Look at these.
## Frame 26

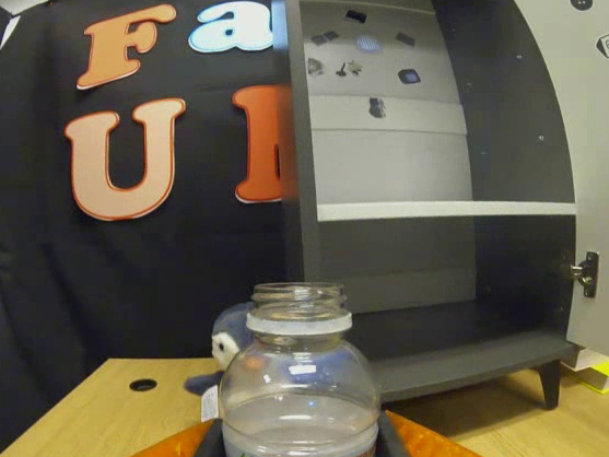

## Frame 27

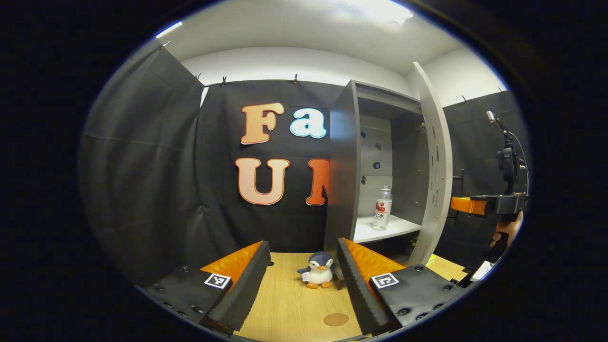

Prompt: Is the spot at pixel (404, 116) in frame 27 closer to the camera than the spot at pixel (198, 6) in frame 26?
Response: yes

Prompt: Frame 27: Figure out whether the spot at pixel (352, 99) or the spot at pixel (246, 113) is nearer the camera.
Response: the spot at pixel (352, 99)

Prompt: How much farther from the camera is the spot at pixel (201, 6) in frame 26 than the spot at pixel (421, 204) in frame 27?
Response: 11.7 inches

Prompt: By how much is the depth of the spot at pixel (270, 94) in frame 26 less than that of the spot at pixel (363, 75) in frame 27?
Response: 18.3 inches

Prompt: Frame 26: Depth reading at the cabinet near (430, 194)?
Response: 24.0 inches

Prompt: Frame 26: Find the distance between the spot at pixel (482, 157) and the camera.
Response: 22.5 inches

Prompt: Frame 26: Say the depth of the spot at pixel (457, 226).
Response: 23.2 inches

